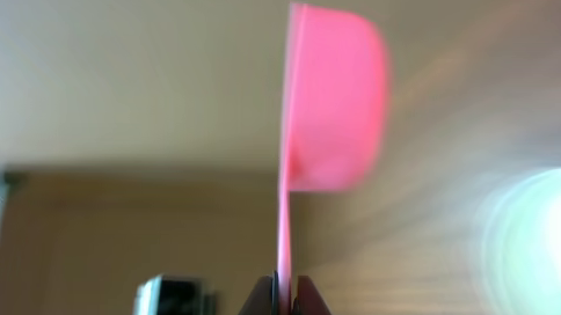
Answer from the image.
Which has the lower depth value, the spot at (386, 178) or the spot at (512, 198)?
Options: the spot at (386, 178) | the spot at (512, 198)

the spot at (512, 198)

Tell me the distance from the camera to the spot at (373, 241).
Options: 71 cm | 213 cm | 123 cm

71 cm

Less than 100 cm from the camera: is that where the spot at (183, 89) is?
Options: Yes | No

Yes

